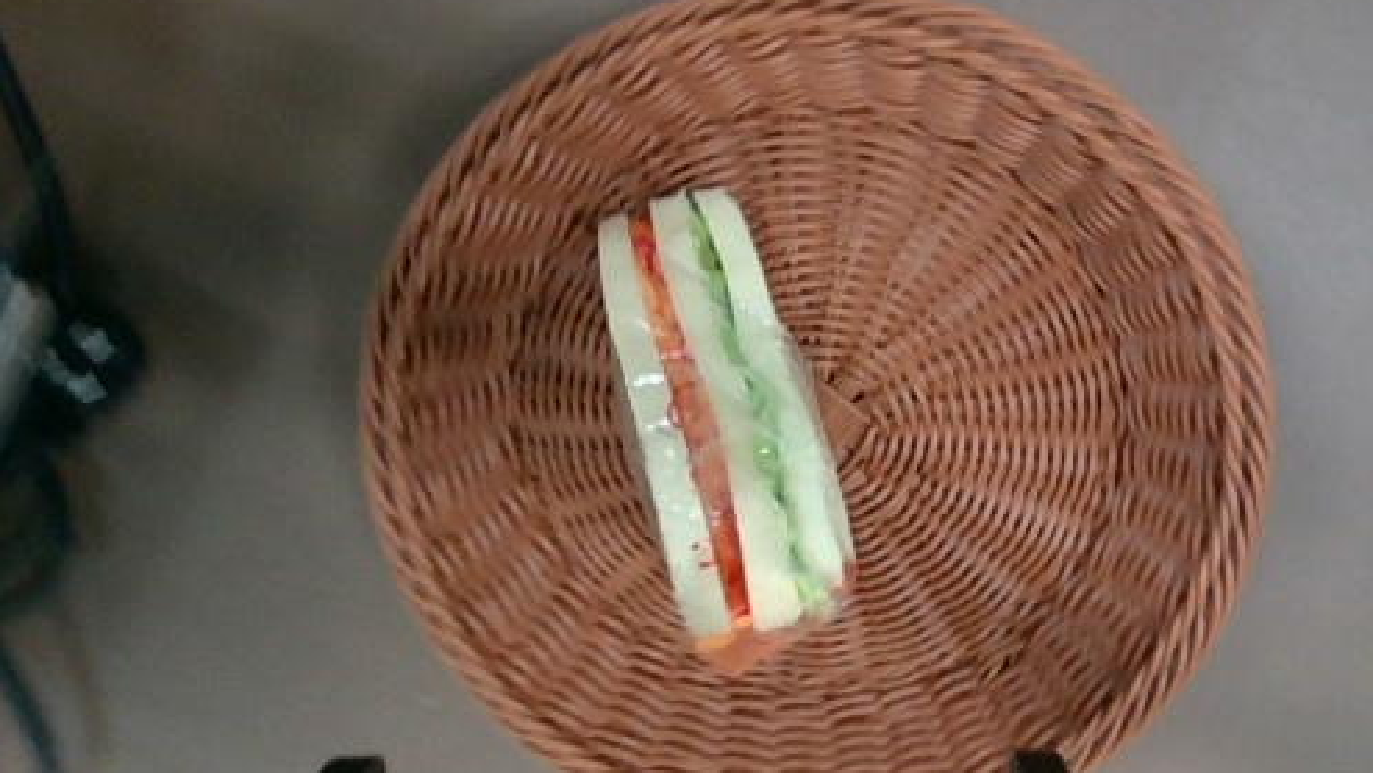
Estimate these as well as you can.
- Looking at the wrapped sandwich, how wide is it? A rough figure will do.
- ~5 centimeters
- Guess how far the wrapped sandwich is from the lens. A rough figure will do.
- ~30 centimeters
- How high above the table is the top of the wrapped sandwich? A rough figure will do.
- ~13 centimeters
